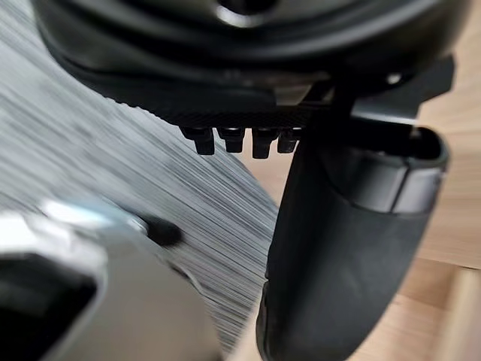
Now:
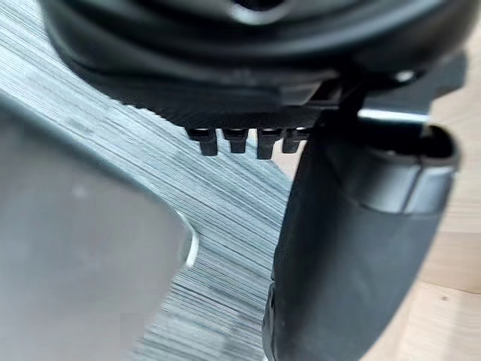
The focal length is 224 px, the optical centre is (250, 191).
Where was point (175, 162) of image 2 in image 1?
[167, 169]
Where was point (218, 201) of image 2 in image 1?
[202, 207]
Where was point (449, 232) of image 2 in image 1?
hidden
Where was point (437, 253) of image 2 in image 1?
hidden
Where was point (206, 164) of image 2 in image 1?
[194, 174]
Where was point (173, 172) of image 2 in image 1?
[164, 180]
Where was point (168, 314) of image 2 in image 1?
hidden
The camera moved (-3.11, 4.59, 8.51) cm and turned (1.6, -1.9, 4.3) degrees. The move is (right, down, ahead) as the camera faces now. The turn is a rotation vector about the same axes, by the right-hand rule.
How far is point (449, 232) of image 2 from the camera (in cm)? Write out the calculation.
Same point in image 1: hidden, so can't triangulate
Depth by eye ≈ 36.4 cm
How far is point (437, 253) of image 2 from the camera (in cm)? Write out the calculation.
Same point in image 1: hidden, so can't triangulate
Depth by eye ≈ 43.2 cm
